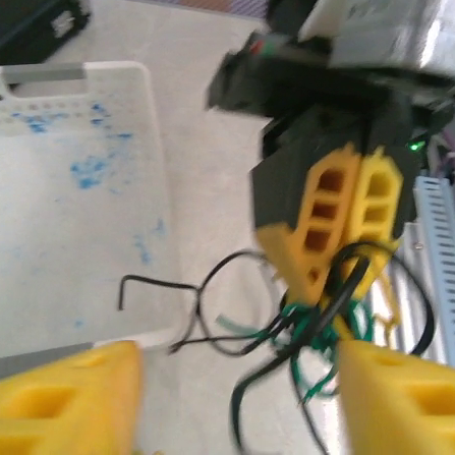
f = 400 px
What tool-frame translation puts the tip on the grey strip seen at column 9, row 365?

The fingertips need to go 14.9 cm left, 13.3 cm down and 12.3 cm forward.

The white basket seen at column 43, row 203: left or right of the hand?

left

Looking at this photo, what's the depth of the white basket?

Close to 41.5 cm.

